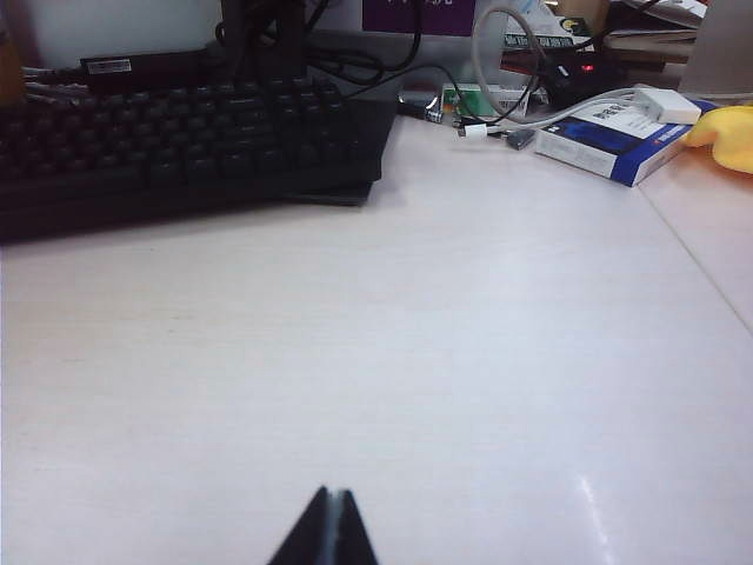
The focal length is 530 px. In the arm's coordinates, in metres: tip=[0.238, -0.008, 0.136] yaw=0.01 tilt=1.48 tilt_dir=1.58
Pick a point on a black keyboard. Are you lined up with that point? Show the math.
Black keyboard: pixel (178, 134)
Going straight down, the gripper lands: below the image
Error right in the image ≈ -0.146 m
Error up in the image ≈ 0.322 m
Image right, in the arm's axes = (cos(yaw), sin(yaw)) = (cos(0.01), sin(0.01)) = (1.000, 0.010)
Image up, in the arm's axes = (-sin(yaw), cos(yaw)) = (-0.010, 1.000)
Move = error right * image right + error up * image up = -0.146 * (1.000, 0.010) + 0.322 * (-0.010, 1.000) = (-0.149, 0.321) m
New position = tip + move = (0.238, -0.008) + (-0.149, 0.321) = (0.089, 0.313) m
Distance to move = sqrt((-0.149)^2 + 0.321^2) = 0.354 m
Lined up (within 0.02 m)? 0.354 >= 0.02, so no
